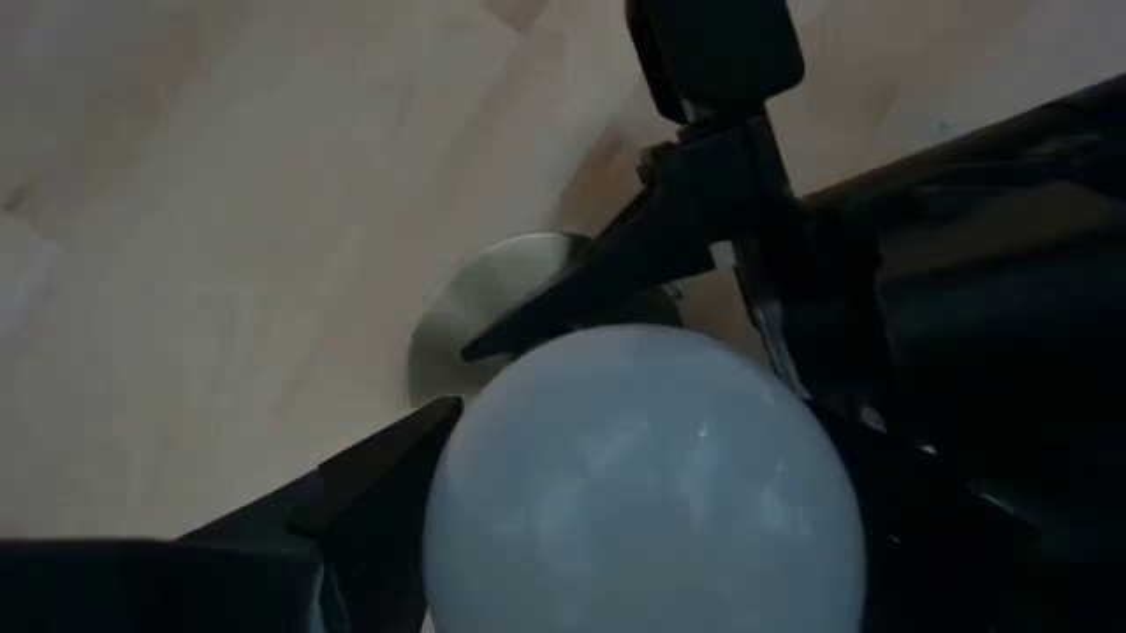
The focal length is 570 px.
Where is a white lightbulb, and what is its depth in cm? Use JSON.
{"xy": [643, 509], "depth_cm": 6.5}
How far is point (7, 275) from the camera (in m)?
0.19
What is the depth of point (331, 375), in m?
0.20
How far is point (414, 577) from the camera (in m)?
0.08
